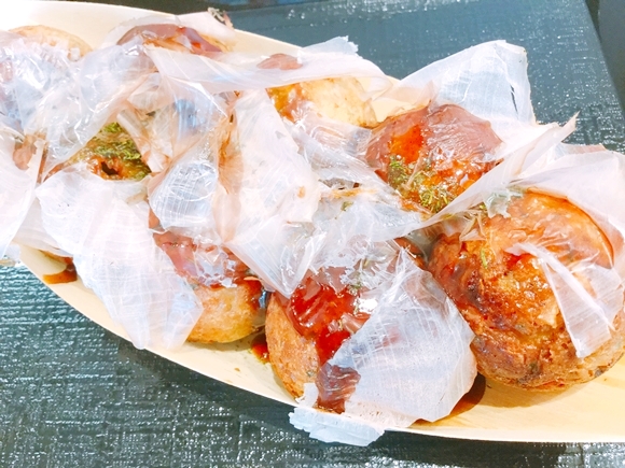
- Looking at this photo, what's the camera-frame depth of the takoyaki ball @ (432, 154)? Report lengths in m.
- 0.213 meters
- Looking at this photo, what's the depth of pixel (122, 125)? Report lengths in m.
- 0.245 meters
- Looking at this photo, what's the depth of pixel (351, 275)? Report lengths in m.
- 0.214 meters
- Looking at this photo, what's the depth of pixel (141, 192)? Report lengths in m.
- 0.240 meters
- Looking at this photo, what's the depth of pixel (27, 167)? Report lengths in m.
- 0.246 meters
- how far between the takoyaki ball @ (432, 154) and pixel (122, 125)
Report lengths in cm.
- 9.0 centimeters
